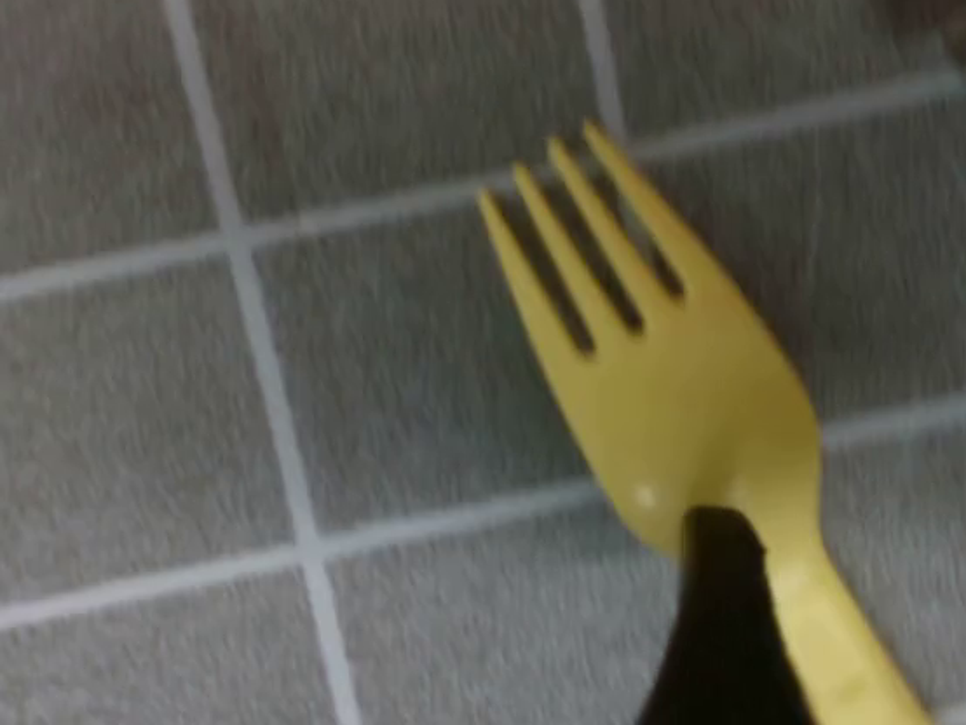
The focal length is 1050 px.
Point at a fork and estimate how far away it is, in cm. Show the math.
Location: (687, 412)
Edge pixels: (613, 501), (806, 393)
Size in pixels = sqrt((806 - 613)**2 + (501 - 393)**2) = 221 px
True size ~ 2.8 cm
Distance from the camera = focal length * true size / size in pixels = 1050 * 2.8 / 221 = 13.3 cm
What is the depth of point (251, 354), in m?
0.140
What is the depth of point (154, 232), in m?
0.138
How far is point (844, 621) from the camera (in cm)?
14.0
